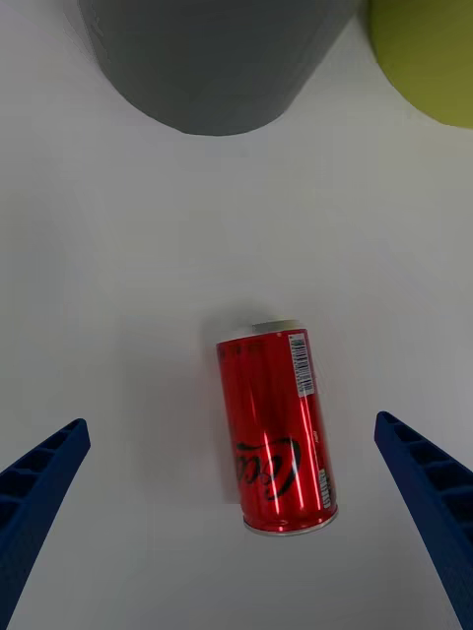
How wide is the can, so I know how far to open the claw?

4.8 cm.

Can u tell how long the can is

9.9 cm.

